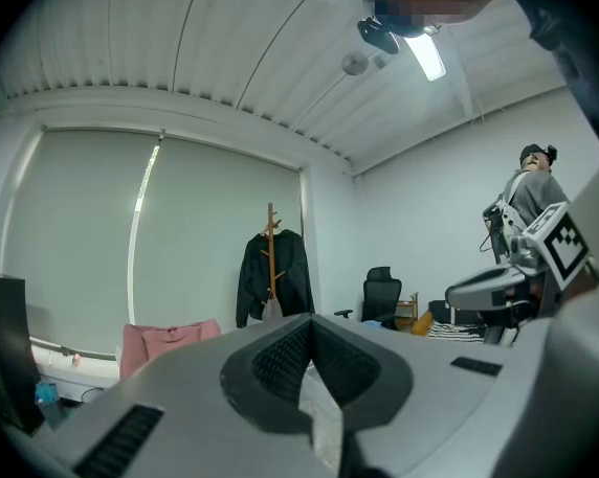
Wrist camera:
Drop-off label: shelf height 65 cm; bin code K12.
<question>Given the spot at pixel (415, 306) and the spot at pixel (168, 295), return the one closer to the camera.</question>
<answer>The spot at pixel (168, 295).</answer>
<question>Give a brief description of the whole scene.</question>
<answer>This is a wide-angle view of a room with white walls, a ribbed white ceiling and large pale blinds. Dark clothing hangs on a wooden stand near the blinds, with a black office chair further right and a pink item at the lower left. Grey gripper parts fill the foreground, and a person wearing a dark cap and equipment is at the right.</answer>
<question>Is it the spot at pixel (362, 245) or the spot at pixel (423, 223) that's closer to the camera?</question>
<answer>The spot at pixel (423, 223).</answer>
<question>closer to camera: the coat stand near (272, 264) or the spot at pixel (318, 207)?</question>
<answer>The coat stand near (272, 264).</answer>
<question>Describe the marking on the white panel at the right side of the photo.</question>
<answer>It has a black-and-white square marker pattern, like a fiducial tag.</answer>
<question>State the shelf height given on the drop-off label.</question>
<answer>The shelf height on the label is 65 cm.</answer>
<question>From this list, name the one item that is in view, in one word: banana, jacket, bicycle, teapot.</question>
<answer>Jacket</answer>
